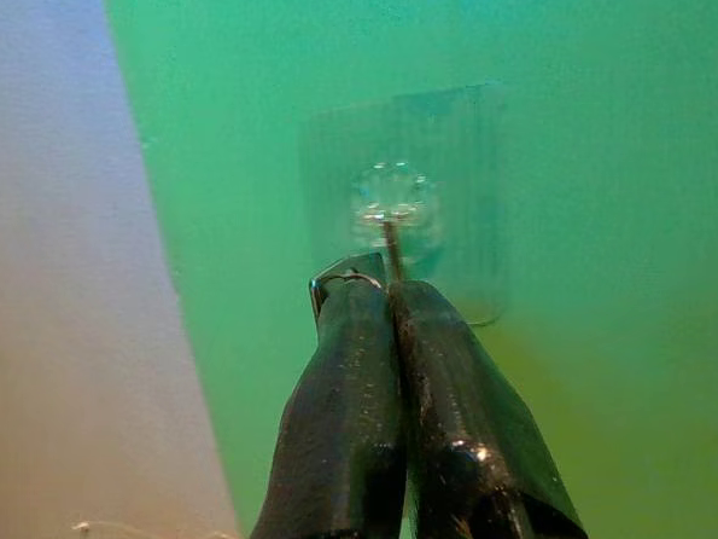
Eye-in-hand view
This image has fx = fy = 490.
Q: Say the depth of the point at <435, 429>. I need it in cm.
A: 6.0 cm
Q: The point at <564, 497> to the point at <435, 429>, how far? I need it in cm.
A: 1.8 cm
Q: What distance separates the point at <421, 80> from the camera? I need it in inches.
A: 4.1 in
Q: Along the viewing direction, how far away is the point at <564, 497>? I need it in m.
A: 0.061 m
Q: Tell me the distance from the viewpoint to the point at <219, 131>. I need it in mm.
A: 138 mm
